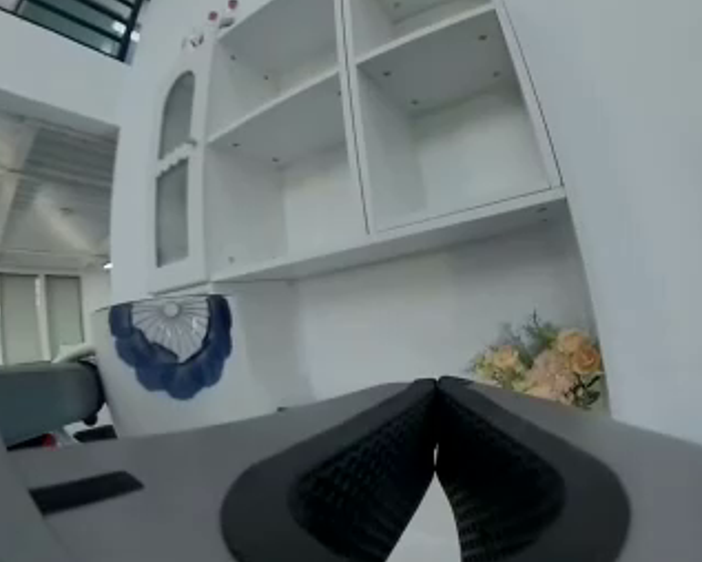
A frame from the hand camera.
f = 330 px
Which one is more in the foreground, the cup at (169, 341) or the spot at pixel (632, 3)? cup at (169, 341)
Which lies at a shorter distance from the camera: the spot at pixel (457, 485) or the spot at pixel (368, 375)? spot at pixel (457, 485)
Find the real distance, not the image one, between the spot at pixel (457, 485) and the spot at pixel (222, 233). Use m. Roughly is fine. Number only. 0.76
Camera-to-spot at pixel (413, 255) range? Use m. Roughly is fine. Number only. 0.72
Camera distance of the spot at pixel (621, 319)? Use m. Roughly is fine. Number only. 0.49
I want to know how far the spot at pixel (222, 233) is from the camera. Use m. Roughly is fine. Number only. 0.77
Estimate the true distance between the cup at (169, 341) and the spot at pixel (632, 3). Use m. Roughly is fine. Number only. 0.92
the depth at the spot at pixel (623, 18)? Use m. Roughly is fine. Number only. 0.40
